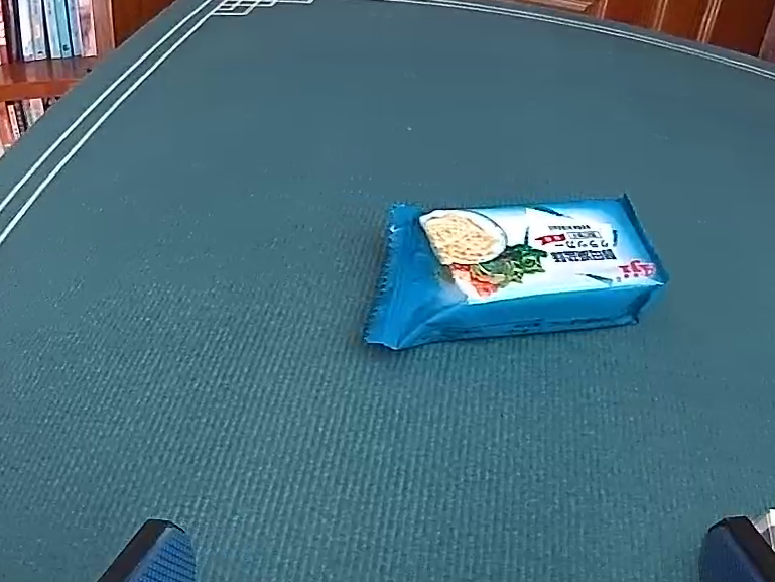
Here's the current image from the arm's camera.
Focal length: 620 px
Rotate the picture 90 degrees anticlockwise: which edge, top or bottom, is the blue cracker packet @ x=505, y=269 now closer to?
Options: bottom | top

top

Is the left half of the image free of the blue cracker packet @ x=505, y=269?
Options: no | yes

yes

